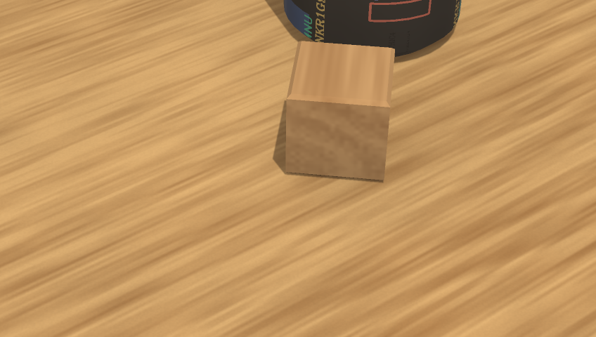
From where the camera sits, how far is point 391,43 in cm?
42.6

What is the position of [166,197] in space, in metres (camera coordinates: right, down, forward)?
(-0.043, 0.010, 0.372)

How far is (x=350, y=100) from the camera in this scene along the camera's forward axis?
1.181 feet

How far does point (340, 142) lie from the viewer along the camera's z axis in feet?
1.216

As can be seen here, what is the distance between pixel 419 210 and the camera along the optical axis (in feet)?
1.212

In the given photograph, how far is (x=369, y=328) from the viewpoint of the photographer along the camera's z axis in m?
0.329

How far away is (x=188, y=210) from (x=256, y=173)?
0.096ft

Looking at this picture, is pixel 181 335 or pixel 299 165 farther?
pixel 299 165

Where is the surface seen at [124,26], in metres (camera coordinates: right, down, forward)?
(-0.069, -0.057, 0.451)

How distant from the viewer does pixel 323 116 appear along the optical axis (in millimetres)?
364

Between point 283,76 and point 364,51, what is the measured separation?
54 millimetres

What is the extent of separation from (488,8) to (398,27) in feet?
0.205

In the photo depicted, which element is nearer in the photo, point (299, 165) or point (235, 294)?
point (235, 294)

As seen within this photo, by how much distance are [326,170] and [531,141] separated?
7.6 cm

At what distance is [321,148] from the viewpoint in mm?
373

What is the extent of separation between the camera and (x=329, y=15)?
42.3 centimetres

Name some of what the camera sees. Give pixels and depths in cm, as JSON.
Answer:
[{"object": "block", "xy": [339, 110], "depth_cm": 36.2}]

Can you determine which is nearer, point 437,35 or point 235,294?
point 235,294
